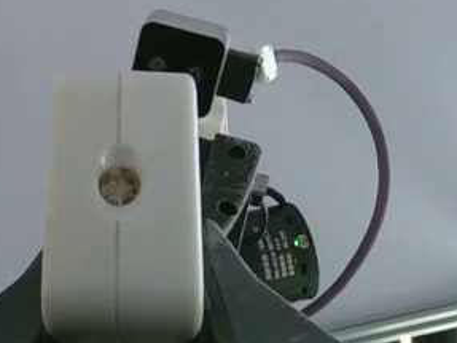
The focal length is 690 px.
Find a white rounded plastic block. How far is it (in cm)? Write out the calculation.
Pixel: (121, 287)
Edges: (45, 236), (201, 236)
Span in the image = 201 - 45 = 156 px
Physical span ≈ 2.0 cm
Depth = focal length · physical span / span in the image = 690 · 2.0 / 156 = 8.8 cm
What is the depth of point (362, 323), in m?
1.000
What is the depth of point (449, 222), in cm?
97.3
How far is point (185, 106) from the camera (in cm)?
9.5
